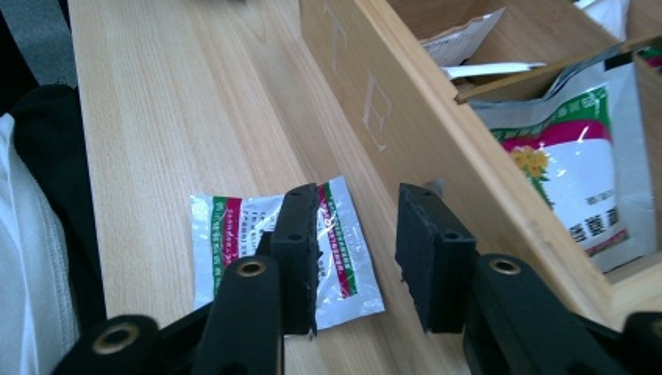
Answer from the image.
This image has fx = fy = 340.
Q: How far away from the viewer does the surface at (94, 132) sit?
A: Looks like 202 mm.
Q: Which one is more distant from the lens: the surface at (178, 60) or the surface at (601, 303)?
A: the surface at (178, 60)
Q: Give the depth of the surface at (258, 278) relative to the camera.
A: Maybe 66 mm.
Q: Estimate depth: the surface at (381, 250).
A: Approximately 167 mm.
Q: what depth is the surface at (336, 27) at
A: Somewhere near 175 mm.
